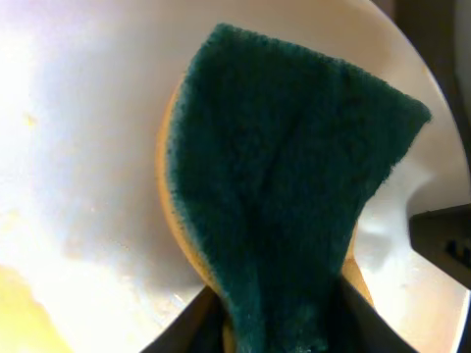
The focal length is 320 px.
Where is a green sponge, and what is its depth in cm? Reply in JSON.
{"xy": [293, 130], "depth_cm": 9.6}
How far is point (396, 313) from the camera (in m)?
0.129
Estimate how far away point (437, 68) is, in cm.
13.1
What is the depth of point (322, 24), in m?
0.114
